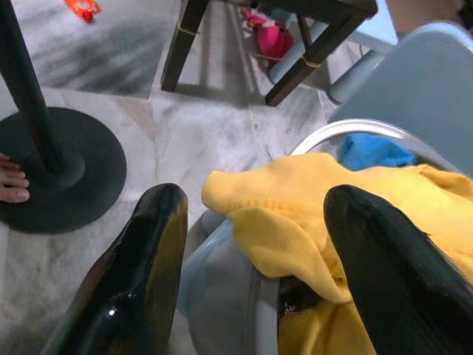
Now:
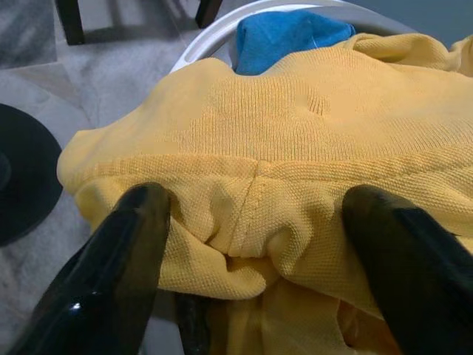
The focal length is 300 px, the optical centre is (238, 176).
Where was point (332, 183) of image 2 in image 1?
hidden
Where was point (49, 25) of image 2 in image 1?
[153, 71]
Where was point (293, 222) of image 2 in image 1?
hidden
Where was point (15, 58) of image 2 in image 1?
[119, 88]
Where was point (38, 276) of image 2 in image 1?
[67, 271]
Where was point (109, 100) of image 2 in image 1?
[176, 140]
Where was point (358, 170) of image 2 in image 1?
hidden
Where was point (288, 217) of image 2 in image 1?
hidden
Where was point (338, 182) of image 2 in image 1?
hidden
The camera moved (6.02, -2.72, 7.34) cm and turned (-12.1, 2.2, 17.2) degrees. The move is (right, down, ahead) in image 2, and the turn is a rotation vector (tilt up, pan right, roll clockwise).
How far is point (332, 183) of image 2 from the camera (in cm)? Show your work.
In image 1: hidden, so can't triangulate
Depth: about 10.3 cm
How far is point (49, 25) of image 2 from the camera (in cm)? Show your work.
In image 1: (153, 71)
Lens distortion: small
Without the rotation = (153, 71) rotated by (12.1, -2.2, -17.2) degrees = (91, 28)
Parallax in x = 91 - 49 = 42 px
Pixels from centre = 91 - 238 = -147 px
Depth = (focal length * move right - pixels from centre * move ahead) / parallax = (300 * 6.02 - (-147) * 7.34) / 42 = (1806 - (-1078.98)) / 42 = 2884.98 / 42 = 68.7 cm
